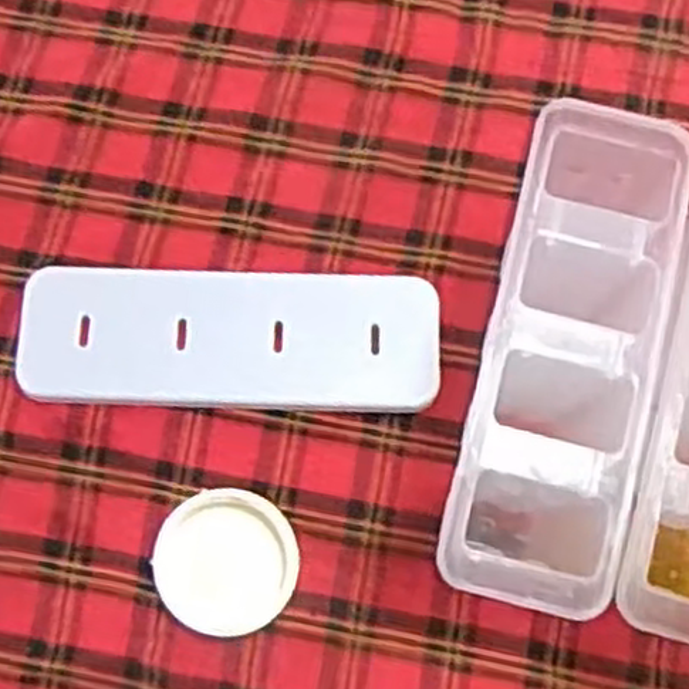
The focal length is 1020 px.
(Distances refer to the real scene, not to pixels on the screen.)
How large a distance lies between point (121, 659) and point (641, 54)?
0.293m

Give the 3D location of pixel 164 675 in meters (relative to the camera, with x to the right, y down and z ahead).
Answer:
(-0.060, 0.109, 0.332)

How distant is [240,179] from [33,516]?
14.3 centimetres

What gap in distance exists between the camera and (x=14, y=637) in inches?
13.31

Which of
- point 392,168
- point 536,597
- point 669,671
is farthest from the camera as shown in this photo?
point 392,168

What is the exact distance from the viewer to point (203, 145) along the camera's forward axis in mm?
382

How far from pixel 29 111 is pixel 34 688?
0.688 feet

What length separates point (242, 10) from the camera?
0.396 m

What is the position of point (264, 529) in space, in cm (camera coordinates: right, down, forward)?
(-2.6, 6.1, 33.2)

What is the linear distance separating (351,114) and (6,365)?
6.19 inches

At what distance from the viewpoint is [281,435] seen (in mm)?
357

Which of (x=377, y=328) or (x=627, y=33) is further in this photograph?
(x=627, y=33)

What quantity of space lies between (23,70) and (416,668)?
10.39 inches

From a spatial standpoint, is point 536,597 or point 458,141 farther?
point 458,141

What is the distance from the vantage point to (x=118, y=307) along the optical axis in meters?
0.357

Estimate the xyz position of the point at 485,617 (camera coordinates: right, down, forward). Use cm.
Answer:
(4.8, 9.3, 34.5)

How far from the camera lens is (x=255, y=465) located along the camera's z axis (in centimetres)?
35.3

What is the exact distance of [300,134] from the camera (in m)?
0.384

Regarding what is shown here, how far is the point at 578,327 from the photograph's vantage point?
289 mm

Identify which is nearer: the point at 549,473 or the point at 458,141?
the point at 549,473

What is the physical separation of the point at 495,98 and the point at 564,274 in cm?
12.0

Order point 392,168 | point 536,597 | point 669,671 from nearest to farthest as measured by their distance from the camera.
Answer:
point 536,597 → point 669,671 → point 392,168

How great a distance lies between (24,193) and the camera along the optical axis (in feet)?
1.230
